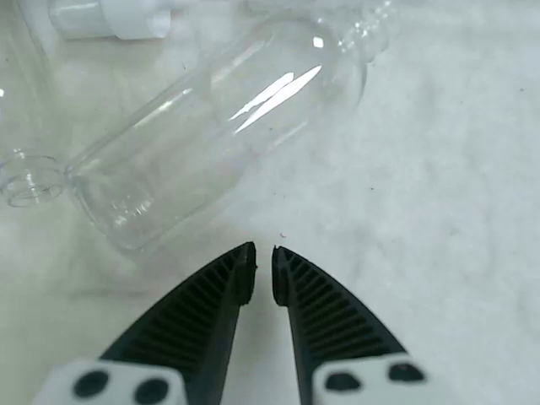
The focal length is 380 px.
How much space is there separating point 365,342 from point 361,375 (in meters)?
0.015

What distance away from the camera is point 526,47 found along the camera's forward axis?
194 mm

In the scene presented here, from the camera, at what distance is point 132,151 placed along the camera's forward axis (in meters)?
0.189

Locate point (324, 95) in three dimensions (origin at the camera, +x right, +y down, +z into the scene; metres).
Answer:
(0.024, -0.054, 0.191)

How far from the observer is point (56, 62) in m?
0.195

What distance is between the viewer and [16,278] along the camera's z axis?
0.187 metres

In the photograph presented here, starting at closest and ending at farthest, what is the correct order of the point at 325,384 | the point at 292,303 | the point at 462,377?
the point at 325,384 → the point at 292,303 → the point at 462,377

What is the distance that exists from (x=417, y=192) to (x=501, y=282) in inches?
2.25

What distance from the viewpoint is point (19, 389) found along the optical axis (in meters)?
0.180

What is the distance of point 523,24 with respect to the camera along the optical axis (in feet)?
0.639

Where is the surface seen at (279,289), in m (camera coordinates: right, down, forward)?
(0.001, 0.029, 0.126)

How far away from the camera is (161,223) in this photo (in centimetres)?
18.9

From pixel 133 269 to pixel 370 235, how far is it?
11.8 centimetres

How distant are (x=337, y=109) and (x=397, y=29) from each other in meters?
0.053

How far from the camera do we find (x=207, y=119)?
0.616 feet

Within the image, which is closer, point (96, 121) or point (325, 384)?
point (325, 384)

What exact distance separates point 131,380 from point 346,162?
0.475 ft

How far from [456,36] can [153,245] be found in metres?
0.187

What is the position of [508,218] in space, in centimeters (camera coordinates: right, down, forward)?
(11.2, 0.7, 18.5)

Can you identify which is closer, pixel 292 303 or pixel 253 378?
pixel 292 303

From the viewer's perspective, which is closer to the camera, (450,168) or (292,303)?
(292,303)

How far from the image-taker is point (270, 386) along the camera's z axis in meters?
0.180

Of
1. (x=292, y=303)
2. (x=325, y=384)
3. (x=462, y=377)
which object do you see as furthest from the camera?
(x=462, y=377)
